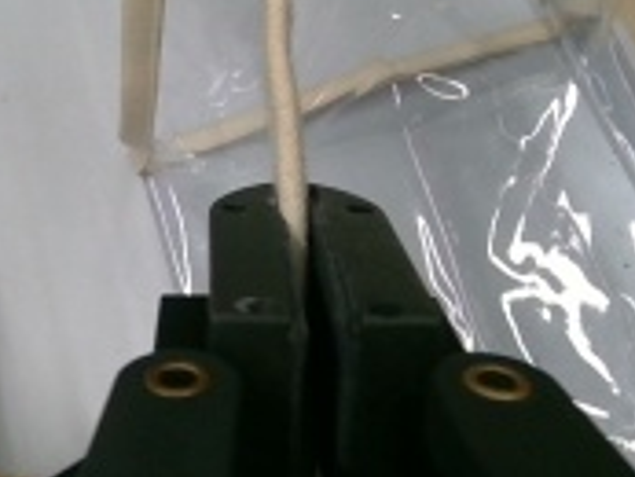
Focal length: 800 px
Operator: How far are the point at (236, 387) and the point at (365, 471) from each other? Use meters. A rough figure will do.
Robot: Close to 0.02 meters.
Operator: How far away does the point at (185, 199) sit from the point where this was shot? Use meters. A rough figure will do.
Robot: It's roughly 0.31 meters from the lens.
Operator: Looking at this photo, what's the depth of the point at (365, 471)? Use meters. A rough figure will do.
Robot: Its depth is about 0.08 meters.
Operator: In this picture, how far from the camera is the point at (405, 159)? Use meters. A rough figure will do.
Robot: That's 0.32 meters.
Operator: need distance the point at (185, 199) to the point at (567, 82)
Use meters. A rough figure will do.
Robot: About 0.16 meters apart.
Operator: What is the range offset of the point at (200, 170) behind the point at (236, 387)? Use meters. A rough figure will do.
Robot: Just about 0.24 meters.
